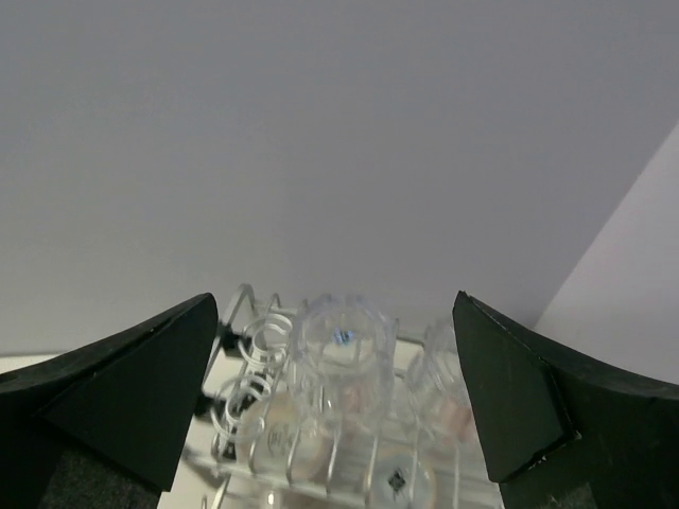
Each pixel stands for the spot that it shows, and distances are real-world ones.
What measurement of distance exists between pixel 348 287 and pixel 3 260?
0.382 meters

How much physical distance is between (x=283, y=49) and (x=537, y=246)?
0.356 m

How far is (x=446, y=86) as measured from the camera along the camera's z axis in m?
0.327

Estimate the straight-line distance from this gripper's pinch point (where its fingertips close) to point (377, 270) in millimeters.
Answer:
355

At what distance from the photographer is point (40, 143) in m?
0.341

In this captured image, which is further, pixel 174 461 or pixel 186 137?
pixel 186 137

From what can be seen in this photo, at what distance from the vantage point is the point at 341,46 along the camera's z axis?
0.298 metres

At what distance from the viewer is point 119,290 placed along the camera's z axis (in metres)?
0.497

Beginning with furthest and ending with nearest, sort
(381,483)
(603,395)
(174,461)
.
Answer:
1. (381,483)
2. (174,461)
3. (603,395)

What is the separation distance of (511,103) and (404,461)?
1.095 feet

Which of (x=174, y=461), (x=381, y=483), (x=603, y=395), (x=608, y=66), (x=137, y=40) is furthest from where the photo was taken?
(x=381, y=483)

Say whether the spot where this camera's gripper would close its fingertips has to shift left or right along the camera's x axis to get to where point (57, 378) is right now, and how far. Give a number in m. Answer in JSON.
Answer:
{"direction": "left", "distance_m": 0.048}

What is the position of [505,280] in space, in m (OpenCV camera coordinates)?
(0.202, 0.036, 0.535)

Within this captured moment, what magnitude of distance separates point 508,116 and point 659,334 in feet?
0.845

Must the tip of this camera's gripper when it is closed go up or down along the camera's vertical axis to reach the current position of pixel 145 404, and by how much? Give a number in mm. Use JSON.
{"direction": "down", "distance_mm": 18}

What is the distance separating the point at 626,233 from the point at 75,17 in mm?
515

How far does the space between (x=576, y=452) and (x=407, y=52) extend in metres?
0.297

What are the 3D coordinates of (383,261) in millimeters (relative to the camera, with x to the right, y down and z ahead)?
(41, 10, 488)

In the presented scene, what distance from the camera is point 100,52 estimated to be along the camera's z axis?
0.290 metres

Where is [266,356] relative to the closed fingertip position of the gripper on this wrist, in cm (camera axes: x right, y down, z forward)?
(-6.1, 6.7, 19.0)

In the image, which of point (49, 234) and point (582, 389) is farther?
point (49, 234)

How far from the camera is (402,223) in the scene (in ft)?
1.451

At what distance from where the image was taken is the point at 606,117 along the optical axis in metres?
0.356

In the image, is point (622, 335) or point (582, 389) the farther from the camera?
point (622, 335)

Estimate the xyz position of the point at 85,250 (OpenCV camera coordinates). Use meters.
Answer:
(-0.280, -0.002, 0.441)

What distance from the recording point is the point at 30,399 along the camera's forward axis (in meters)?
0.065

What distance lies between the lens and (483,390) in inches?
4.62
